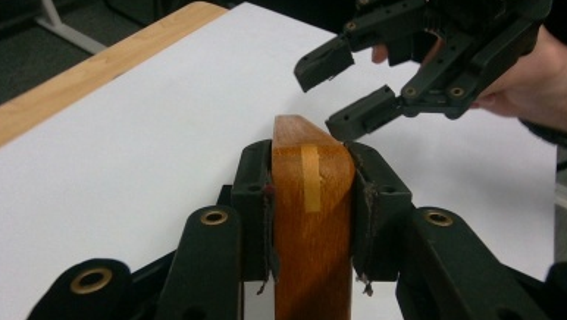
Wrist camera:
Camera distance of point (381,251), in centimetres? 7.9
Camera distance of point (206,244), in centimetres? 6.5
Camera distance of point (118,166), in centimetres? 30.4
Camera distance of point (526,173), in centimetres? 35.7
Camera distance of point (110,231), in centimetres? 26.3
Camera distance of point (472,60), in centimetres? 16.5
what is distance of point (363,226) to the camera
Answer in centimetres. 8.2
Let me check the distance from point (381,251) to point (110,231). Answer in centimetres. 25.2
